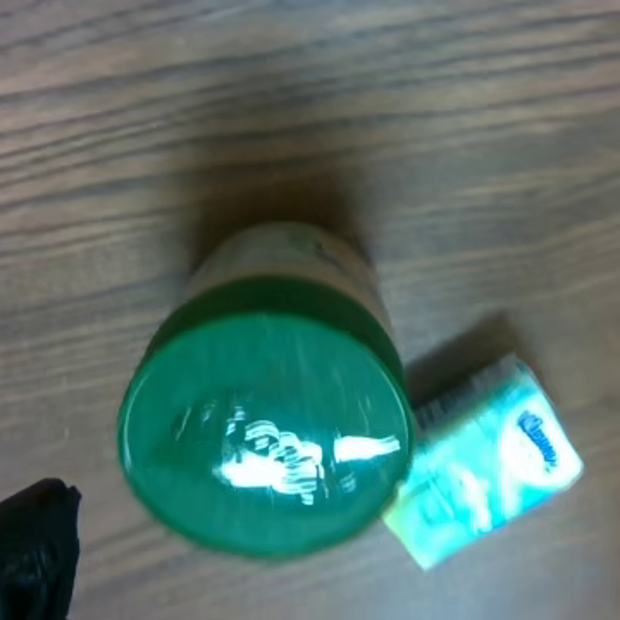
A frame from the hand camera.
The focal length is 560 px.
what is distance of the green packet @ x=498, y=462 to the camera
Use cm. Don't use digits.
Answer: Twenty centimetres
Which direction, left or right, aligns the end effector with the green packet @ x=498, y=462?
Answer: Right
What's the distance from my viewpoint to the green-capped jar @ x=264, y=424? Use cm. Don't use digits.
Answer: Twelve centimetres
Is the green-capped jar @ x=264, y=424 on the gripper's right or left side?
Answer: Left
